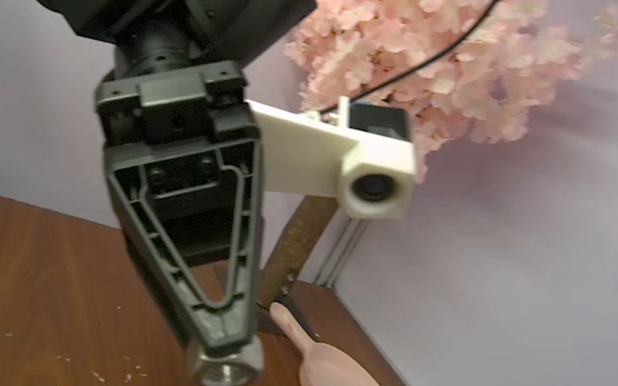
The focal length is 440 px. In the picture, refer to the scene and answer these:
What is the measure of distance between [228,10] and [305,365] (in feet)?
1.64

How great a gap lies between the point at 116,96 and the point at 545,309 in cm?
66.4

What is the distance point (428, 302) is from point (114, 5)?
0.71 meters

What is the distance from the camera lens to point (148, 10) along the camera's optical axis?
0.766 ft

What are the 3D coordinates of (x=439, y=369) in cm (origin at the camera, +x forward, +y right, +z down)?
(76.9, 19.5, 26.0)

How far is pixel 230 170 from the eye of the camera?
18.5 centimetres

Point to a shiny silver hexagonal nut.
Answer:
(227, 367)

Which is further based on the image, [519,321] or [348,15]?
[519,321]

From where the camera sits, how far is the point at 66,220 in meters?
0.67

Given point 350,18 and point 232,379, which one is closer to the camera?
point 232,379

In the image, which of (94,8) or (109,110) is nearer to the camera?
(109,110)

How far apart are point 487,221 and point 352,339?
0.926 feet

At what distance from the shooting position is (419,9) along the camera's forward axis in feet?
1.75

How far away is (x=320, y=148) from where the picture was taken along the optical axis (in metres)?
0.23

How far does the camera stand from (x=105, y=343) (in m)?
0.47

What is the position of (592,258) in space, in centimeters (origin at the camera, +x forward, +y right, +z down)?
(65.7, 34.6, 7.6)

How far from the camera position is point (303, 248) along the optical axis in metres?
0.70

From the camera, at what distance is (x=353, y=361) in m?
0.69
